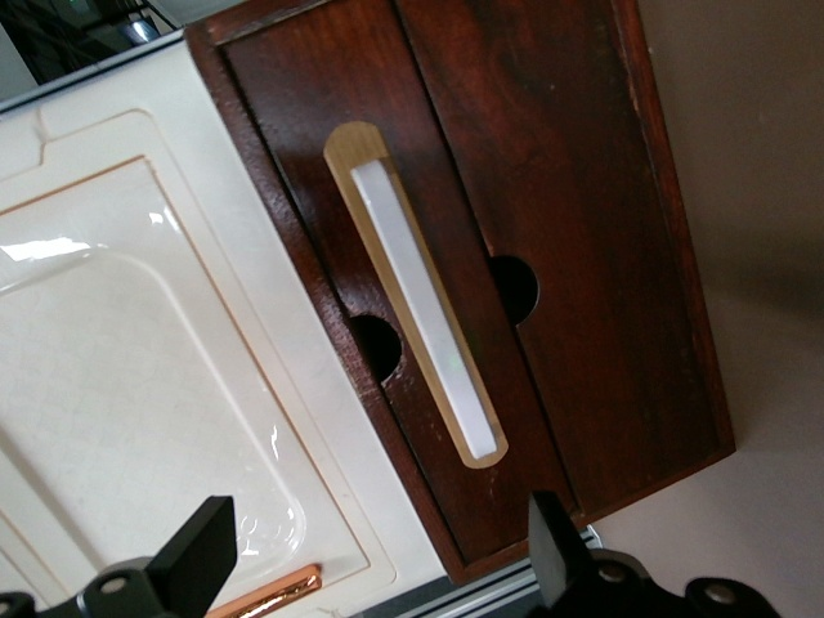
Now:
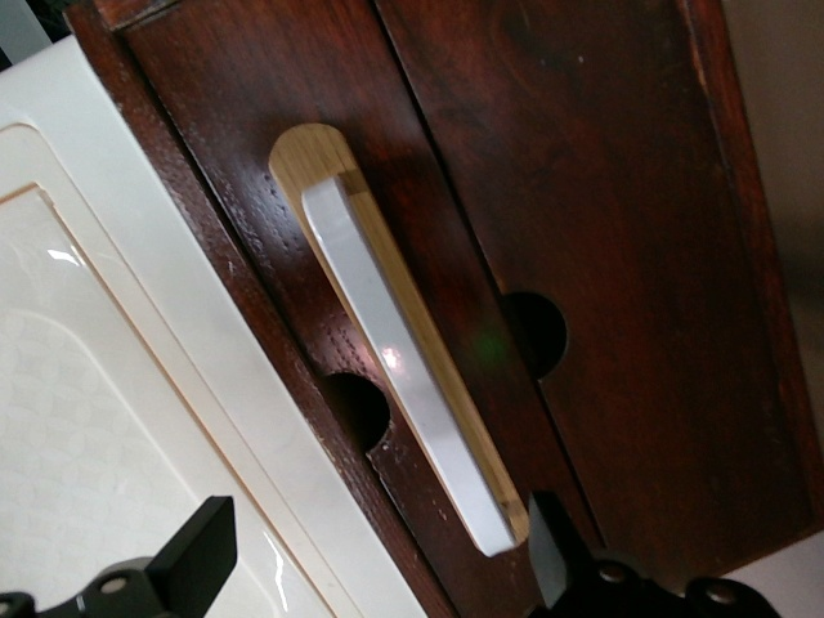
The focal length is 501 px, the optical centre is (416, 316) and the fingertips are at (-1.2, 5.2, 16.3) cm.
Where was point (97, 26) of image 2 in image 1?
[205, 41]
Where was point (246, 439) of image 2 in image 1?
[287, 368]
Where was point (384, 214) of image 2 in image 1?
[407, 192]
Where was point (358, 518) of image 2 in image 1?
[372, 436]
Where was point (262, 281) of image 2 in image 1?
[310, 238]
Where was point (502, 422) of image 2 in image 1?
[488, 360]
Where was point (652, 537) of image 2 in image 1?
[600, 457]
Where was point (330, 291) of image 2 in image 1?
[362, 249]
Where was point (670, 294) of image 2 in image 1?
[613, 262]
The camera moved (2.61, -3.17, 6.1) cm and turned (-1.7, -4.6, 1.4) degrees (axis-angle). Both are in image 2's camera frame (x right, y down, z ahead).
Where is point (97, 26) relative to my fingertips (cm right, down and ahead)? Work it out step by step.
Match in image 1: (205, 41)
Lens distortion: small
With the camera's turn undone = (205, 41) rotated by (1.7, 4.6, -1.4) degrees = (241, 35)
Parallax in x = 241 - 97 = 144 px
Pixels from centre = 241 - 416 = -175 px
Depth = (focal length * move right - pixels from centre * move ahead) / parallax = (501 * 2.61 - (-175) * 6.1) / 144 = (1307.61 - (-1067.5)) / 144 = 2375.11 / 144 = 16.5 cm
Right of the camera = (x - centre x) * depth / focal length = (97 - 416) * 16.5 / 501 = -10.5 cm
Down from the camera = (y - centre y) * depth / focal length = (26 - 316) * 16.5 / 501 = -9.6 cm
Offset = (right, down, depth) - fingertips = (-10.5, -9.6, 16.5) - (-1.2, 5.2, 16.3) = (-9.3, -14.8, 0.2) cm
If I closed now, would that point be between the fingertips? no
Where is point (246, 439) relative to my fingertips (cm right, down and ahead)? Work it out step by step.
Match in image 1: (287, 368)
Lens distortion: small
With the camera's turn undone = (287, 368) rotated by (1.7, 4.6, -1.4) degrees = (330, 355)
Parallax in x = 330 - 246 = 84 px
Pixels from centre = 330 - 416 = -86 px
Depth = (focal length * move right - pixels from centre * move ahead) / parallax = (501 * 2.61 - (-86) * 6.1) / 84 = (1307.61 - (-524.6)) / 84 = 1832.21 / 84 = 21.8 cm
Right of the camera = (x - centre x) * depth / focal length = (246 - 416) * 21.8 / 501 = -7.4 cm
Down from the camera = (y - centre y) * depth / focal length = (439 - 316) * 21.8 / 501 = 5.4 cm
Offset = (right, down, depth) - fingertips = (-7.4, 5.4, 21.8) - (-1.2, 5.2, 16.3) = (-6.2, 0.2, 5.5) cm
If I closed now, would that point be between the fingertips? no
